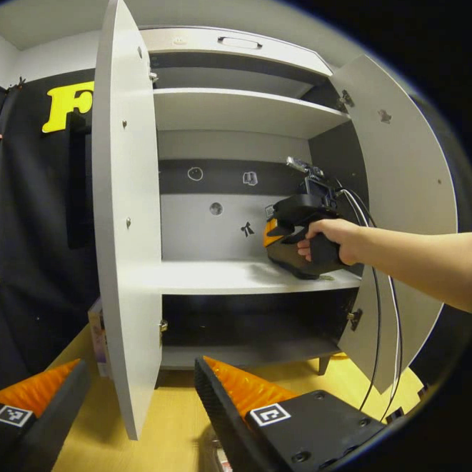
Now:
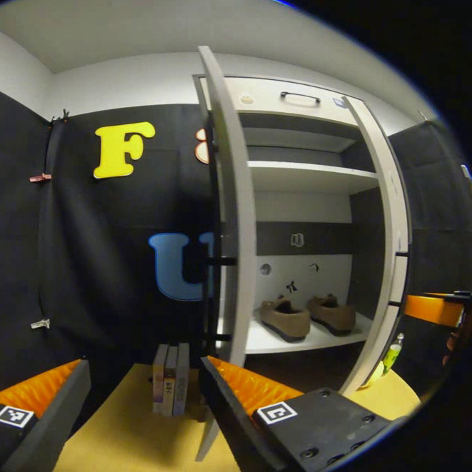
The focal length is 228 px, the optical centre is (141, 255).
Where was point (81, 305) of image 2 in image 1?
[29, 261]
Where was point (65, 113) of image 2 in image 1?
[21, 80]
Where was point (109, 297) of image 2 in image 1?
[57, 251]
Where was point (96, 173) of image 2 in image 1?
[44, 129]
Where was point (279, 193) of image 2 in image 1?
[223, 132]
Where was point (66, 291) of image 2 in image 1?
[15, 248]
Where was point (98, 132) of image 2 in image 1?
[50, 93]
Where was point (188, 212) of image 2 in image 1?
hidden
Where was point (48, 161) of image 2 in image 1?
[1, 122]
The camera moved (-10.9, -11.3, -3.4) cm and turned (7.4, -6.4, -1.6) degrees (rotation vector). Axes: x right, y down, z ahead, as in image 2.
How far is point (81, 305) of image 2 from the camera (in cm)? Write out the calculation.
Match in image 1: (29, 261)
Lens distortion: too large to triangulate
Depth by eye ≈ 96.6 cm
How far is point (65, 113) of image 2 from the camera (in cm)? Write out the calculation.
Match in image 1: (21, 80)
Lens distortion: too large to triangulate
Depth by eye ≈ 95.2 cm
